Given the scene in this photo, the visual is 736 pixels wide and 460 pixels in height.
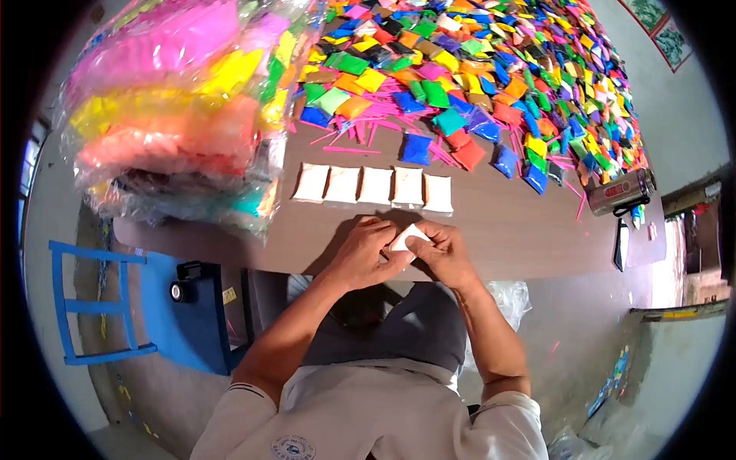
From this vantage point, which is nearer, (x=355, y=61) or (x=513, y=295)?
(x=355, y=61)

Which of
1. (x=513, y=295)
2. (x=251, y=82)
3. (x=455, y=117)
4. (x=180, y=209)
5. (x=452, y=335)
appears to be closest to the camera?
(x=251, y=82)

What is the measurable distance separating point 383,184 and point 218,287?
0.565 meters

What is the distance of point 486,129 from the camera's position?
443mm

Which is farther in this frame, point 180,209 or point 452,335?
point 452,335

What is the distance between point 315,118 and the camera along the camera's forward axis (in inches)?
16.37

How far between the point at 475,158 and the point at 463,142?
0.128 ft

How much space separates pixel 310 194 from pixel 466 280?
0.930ft

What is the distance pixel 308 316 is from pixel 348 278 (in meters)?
0.080

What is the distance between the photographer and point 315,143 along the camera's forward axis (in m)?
0.416

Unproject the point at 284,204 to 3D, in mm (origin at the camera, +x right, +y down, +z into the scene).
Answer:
(-165, -38, 384)

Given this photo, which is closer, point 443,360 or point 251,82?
point 251,82

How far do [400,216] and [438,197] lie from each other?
7.5 centimetres

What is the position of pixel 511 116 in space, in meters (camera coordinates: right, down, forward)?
(0.309, -0.257, 0.444)

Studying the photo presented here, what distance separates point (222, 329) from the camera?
20.76 inches

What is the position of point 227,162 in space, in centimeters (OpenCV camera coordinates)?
(-14.9, -6.3, 18.9)

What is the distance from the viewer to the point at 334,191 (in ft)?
1.283

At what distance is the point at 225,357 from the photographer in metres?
0.492

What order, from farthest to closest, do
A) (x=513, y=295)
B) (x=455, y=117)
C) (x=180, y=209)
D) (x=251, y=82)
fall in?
(x=513, y=295) → (x=455, y=117) → (x=180, y=209) → (x=251, y=82)

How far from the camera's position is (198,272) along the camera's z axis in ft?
1.679

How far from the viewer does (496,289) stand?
0.767 metres

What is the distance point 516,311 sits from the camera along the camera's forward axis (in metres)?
0.738

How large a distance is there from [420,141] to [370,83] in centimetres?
17.3
